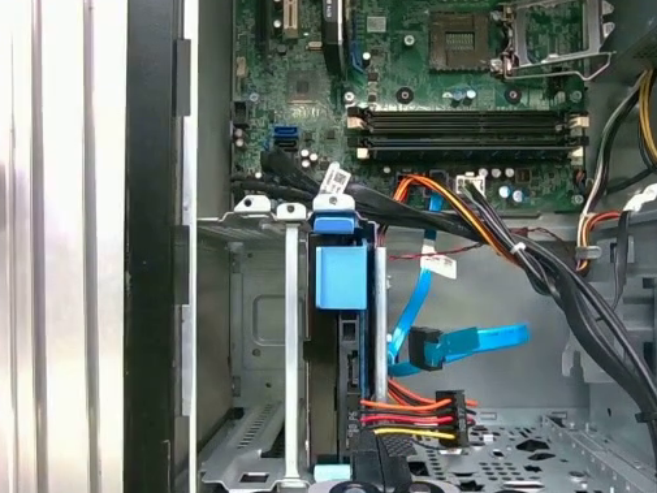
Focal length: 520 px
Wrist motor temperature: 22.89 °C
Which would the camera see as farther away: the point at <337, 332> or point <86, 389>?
point <86, 389>
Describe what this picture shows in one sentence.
It shows the inside of an open computer case, with a green motherboard at the top and a drive bay and colourful cables below it.
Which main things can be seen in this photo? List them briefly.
circuit board, cables, drive bay, metal case
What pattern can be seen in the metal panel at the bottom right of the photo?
The metal is perforated with many small holes.
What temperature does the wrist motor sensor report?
22.89 °C
